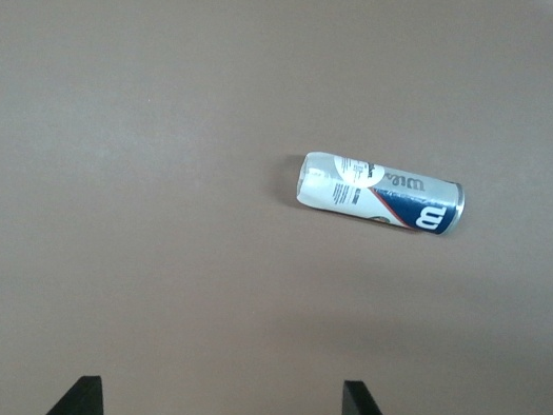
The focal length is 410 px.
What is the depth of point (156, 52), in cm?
57.5
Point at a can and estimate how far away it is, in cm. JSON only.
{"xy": [335, 183], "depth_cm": 53.1}
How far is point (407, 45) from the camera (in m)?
0.575
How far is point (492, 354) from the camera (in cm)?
63.6
